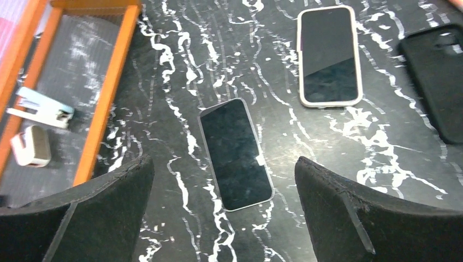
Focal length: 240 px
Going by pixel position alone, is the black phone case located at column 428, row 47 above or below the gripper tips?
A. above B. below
A
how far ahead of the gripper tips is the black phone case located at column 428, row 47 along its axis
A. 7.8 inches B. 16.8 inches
A
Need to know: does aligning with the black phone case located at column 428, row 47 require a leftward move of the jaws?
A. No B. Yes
A
